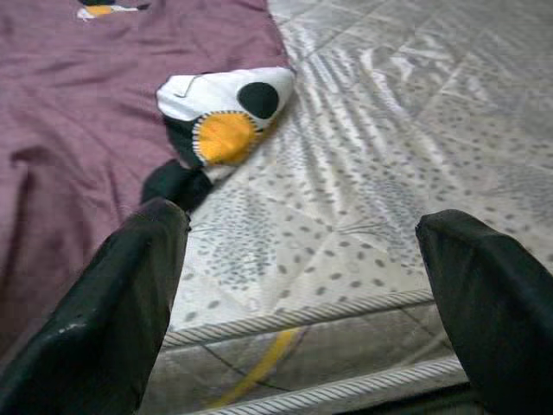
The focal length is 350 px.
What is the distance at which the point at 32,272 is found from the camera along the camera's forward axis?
0.20 m

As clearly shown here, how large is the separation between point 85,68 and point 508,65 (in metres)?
0.60

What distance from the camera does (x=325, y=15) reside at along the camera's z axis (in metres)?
0.64

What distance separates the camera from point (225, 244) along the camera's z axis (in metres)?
0.29

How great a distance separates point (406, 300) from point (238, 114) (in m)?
0.23

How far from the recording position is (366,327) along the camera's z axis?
10.38 inches

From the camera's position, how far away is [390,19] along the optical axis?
646 mm

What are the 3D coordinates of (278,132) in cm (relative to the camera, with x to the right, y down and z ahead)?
(0.2, -8.2, 40.1)

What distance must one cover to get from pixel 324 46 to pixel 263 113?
266 mm

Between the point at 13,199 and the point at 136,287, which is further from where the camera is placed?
the point at 13,199

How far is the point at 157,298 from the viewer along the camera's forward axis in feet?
0.25

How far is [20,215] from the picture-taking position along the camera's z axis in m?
0.20

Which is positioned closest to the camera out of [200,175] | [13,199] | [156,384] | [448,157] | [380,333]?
[13,199]

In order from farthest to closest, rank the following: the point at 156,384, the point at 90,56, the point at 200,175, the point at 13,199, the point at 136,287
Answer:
1. the point at 90,56
2. the point at 200,175
3. the point at 156,384
4. the point at 13,199
5. the point at 136,287

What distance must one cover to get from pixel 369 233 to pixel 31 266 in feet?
0.81

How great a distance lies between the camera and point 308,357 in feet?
0.85

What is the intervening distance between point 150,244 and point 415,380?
0.991ft

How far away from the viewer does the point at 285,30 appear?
1.927 ft

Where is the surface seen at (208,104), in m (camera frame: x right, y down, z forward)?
(-0.066, -0.097, 0.339)

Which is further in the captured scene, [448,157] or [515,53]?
[515,53]

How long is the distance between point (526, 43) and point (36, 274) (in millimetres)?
764

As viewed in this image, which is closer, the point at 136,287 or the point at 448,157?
the point at 136,287

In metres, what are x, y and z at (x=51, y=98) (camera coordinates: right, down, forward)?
(-0.199, -0.093, 0.308)
